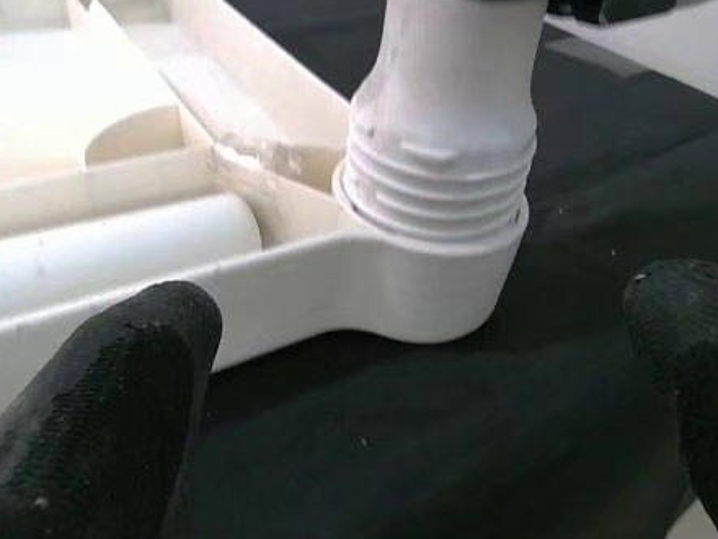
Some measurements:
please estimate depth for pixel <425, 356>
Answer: roughly 187mm
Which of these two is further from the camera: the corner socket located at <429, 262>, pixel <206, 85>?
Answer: pixel <206, 85>
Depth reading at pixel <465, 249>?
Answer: roughly 172mm
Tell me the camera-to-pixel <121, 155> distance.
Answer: roughly 198mm
